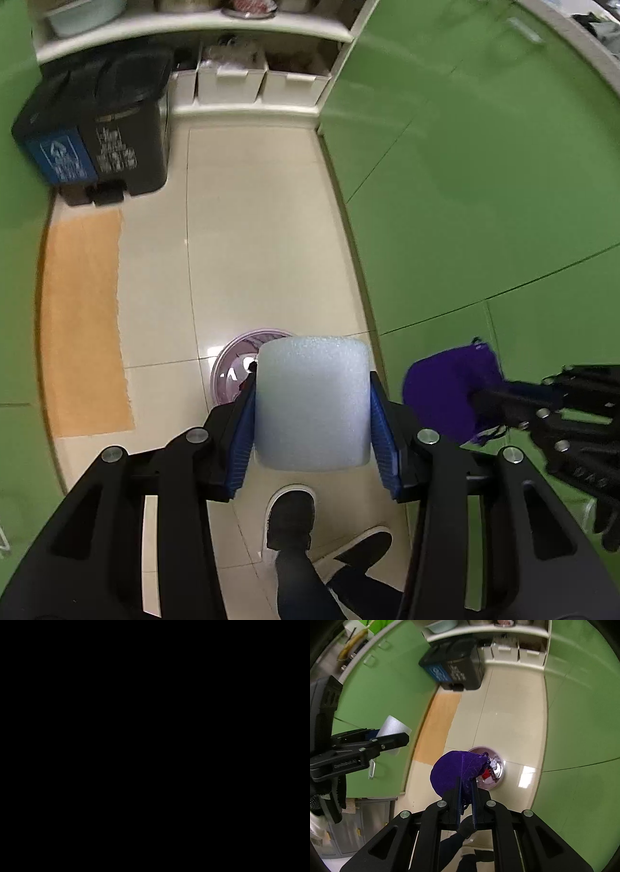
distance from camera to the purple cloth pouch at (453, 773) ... 12.9 centimetres.
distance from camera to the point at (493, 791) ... 68.6 centimetres.
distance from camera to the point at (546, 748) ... 56.9 centimetres.
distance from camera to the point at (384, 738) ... 11.5 centimetres.
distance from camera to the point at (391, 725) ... 13.9 centimetres.
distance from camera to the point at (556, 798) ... 31.3 centimetres.
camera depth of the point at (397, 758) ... 76.7 centimetres.
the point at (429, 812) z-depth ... 6.9 centimetres.
